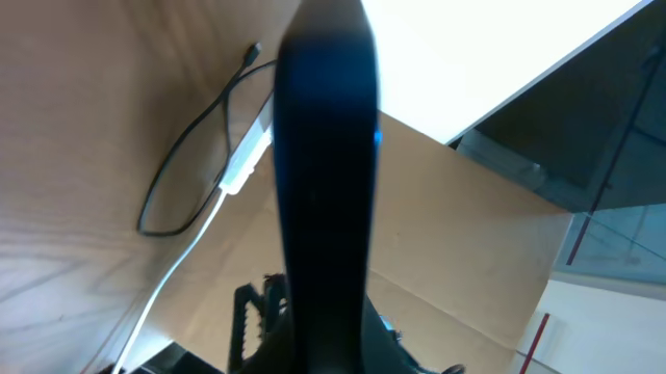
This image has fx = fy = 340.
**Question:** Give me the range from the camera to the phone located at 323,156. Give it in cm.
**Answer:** 4.5

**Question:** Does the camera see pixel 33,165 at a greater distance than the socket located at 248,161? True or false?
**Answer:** False

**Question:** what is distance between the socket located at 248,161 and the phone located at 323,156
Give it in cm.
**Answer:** 49.1

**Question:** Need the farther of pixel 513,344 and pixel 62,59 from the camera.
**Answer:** pixel 513,344

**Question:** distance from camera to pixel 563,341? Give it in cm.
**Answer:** 287.8

